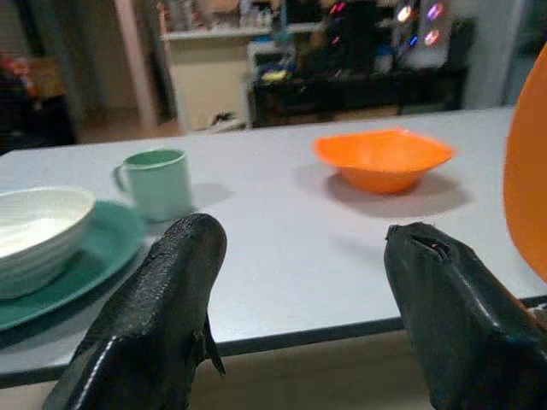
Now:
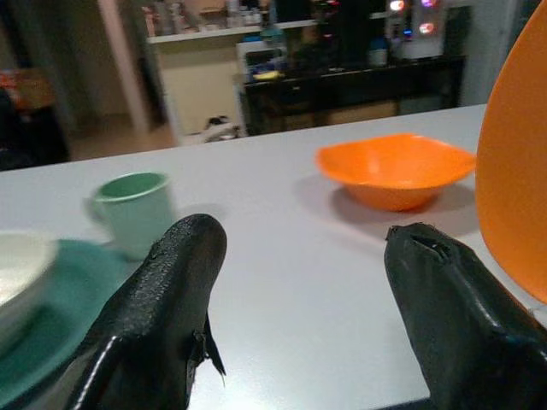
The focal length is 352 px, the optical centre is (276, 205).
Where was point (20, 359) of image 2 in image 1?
[65, 284]
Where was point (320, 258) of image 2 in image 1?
[313, 227]
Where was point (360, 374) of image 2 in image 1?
[338, 307]
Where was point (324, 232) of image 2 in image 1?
[318, 208]
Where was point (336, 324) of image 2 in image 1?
[322, 274]
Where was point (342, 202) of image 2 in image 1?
[336, 184]
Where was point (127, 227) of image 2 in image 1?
[149, 192]
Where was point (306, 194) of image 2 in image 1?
[304, 178]
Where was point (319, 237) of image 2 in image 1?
[313, 212]
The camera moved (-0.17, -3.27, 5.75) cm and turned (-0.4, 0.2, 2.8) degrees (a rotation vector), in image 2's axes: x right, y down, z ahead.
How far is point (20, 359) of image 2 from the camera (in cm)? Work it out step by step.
Match in image 1: (65, 284)
Lens distortion: small
Without the rotation = (65, 284) rotated by (0.4, -0.2, -2.8) degrees = (68, 292)
Parallax in y = 292 - 359 = -67 px
Pixels from centre = 292 - 205 = 87 px
Depth = (focal length · move down - pixels from centre · move ahead) / parallax = (352 · (-3.27) - 87 · 5.75) / (-67) = (-1151.04 - 500.25) / (-67) = -1651.29 / (-67) = 24.6 cm
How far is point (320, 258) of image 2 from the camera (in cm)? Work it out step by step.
Match in image 1: (313, 227)
Lens distortion: small
Without the rotation = (313, 227) rotated by (0.4, -0.2, -2.8) degrees = (313, 223)
Parallax in y = 223 - 258 = -35 px
Pixels from centre = 223 - 205 = 18 px
Depth = (focal length · move down - pixels from centre · move ahead) / parallax = (352 · (-3.27) - 18 · 5.75) / (-35) = (-1151.04 - 103.5) / (-35) = -1254.54 / (-35) = 35.8 cm
